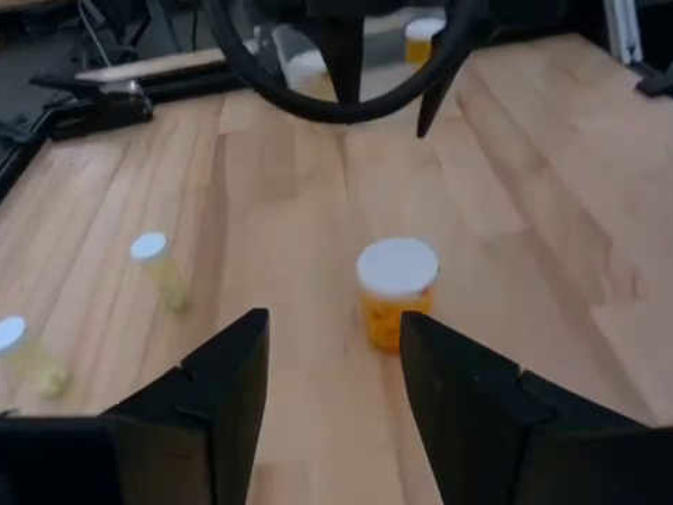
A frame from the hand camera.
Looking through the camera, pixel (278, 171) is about 464 mm away.
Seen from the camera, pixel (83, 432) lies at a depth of 34 mm.
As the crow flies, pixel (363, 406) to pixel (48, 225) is 374 mm.
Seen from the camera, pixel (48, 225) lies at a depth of 441 mm.
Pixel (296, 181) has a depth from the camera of 448 mm.
